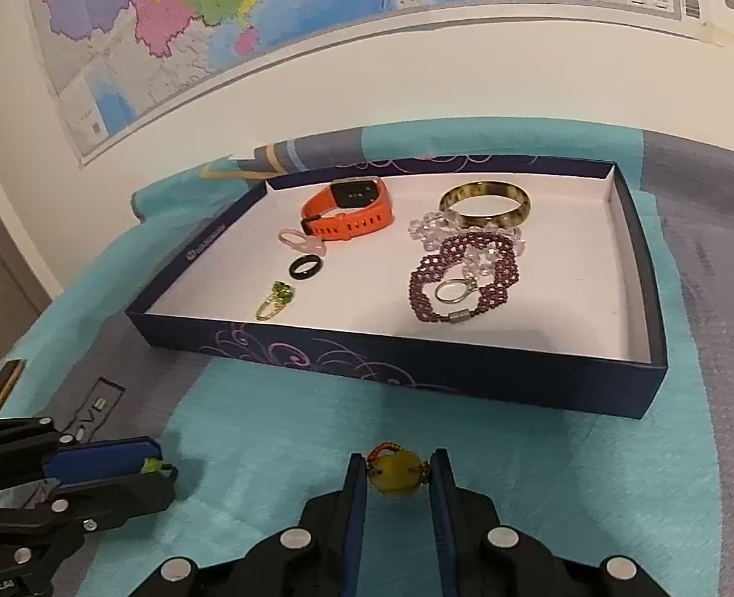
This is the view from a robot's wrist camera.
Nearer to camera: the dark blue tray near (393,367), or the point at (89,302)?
Pretty sure it's the dark blue tray near (393,367).
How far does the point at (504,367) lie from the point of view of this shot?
Somewhere near 129mm.
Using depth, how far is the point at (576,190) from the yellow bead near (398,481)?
Roughly 234mm in a straight line.
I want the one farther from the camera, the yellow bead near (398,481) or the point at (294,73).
The point at (294,73) sits farther back.
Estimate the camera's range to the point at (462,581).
I'd estimate 60mm.
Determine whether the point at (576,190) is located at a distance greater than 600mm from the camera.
no
